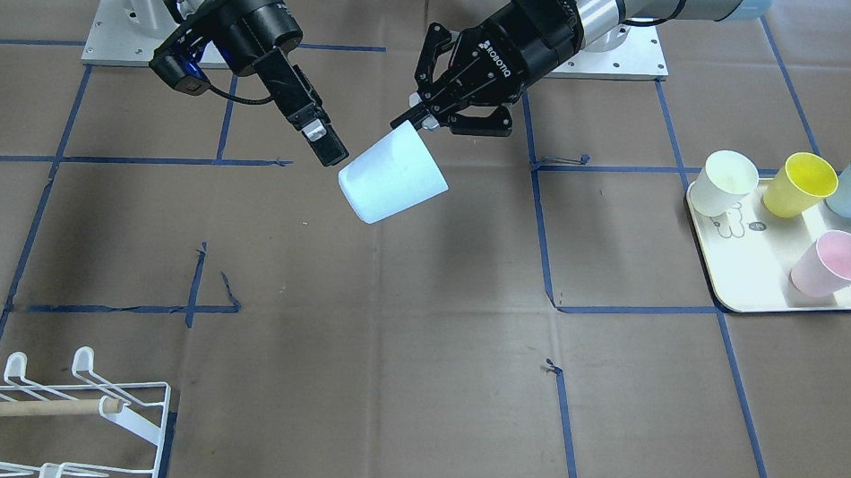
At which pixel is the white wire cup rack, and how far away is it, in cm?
(91, 438), 75.0 cm
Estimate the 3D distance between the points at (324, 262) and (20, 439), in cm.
41.9
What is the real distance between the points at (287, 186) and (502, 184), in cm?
32.8
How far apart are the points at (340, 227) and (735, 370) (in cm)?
57.6
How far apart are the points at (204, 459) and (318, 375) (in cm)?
16.3
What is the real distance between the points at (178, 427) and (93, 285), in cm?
24.0
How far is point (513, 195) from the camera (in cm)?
95.2
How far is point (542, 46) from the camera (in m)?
0.557
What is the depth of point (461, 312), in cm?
85.6
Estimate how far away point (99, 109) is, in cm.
99.6
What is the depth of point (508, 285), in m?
0.878
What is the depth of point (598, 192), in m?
0.965
